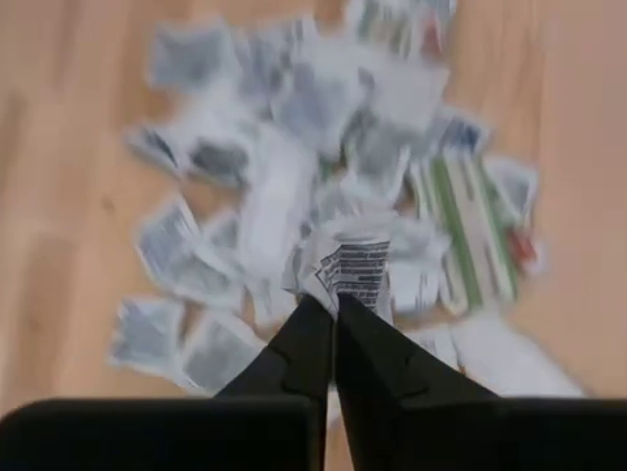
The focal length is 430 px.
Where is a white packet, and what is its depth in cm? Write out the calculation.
Location: (150, 318)
Edges: (143, 372), (154, 298)
Apparent span = √((154 - 143)² + (372 - 298)²) = 75 px
Actual span ≈ 4.3 cm
Depth = focal length × actual span / apparent span = 430 × 4.3 / 75 = 24.7 cm
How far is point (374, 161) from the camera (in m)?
0.227
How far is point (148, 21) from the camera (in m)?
0.286
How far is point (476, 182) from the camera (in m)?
0.216
